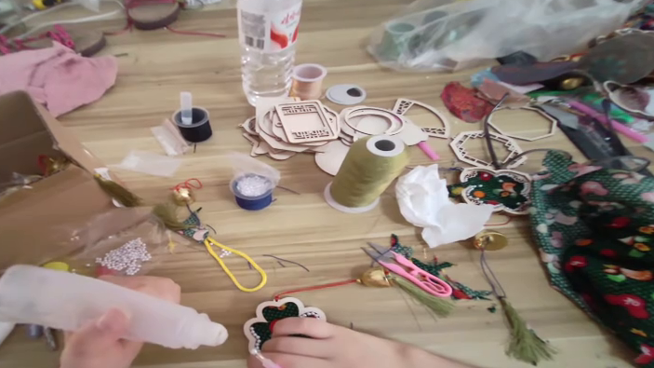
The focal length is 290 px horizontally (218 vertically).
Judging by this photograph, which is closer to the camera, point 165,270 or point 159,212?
point 165,270

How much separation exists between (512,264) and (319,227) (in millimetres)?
197

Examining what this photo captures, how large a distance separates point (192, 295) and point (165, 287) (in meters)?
0.126

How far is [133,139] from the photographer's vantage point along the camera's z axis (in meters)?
0.371

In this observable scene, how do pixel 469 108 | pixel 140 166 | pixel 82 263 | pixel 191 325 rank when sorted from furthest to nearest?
1. pixel 469 108
2. pixel 140 166
3. pixel 82 263
4. pixel 191 325

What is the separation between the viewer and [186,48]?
0.522 m

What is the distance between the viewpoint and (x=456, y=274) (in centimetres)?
32.5

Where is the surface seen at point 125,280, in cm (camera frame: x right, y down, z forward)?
(-12.5, 7.9, 14.9)

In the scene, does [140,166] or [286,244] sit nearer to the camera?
[286,244]

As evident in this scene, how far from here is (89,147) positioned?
350 millimetres

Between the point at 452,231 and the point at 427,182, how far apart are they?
0.232 feet

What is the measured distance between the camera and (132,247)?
0.271 m

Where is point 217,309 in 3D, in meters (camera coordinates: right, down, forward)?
(-0.105, 0.164, 0.251)

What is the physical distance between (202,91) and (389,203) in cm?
35.8

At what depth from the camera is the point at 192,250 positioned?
28.5cm

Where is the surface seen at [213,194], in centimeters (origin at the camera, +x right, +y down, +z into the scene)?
(-13.9, 1.4, 34.0)

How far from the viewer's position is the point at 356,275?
0.306 metres

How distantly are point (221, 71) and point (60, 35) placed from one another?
0.296 m

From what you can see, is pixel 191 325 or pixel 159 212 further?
pixel 159 212

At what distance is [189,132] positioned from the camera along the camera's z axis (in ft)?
1.230

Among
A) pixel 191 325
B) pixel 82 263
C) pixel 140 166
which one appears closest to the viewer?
pixel 191 325

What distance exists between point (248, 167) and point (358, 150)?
0.342 feet

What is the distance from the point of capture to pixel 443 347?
0.905ft
